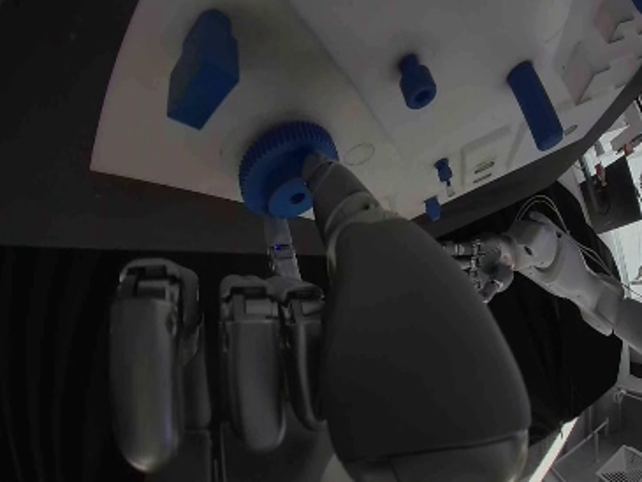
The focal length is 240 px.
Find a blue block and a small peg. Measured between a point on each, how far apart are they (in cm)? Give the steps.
Blue block: at (204, 65), depth ≈ 4.7 cm
Small peg: at (417, 83), depth ≈ 7.6 cm
Offset in the image plane ≈ 6.4 cm
Depth offset = 7.6 - 4.7 = 2.9 cm
Distance = √(offset in the image plane² + depth offset²) = √(6.4² + 2.9²) = 7.0 cm
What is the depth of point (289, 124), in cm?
11.5
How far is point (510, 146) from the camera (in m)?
0.210
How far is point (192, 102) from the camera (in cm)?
5.4
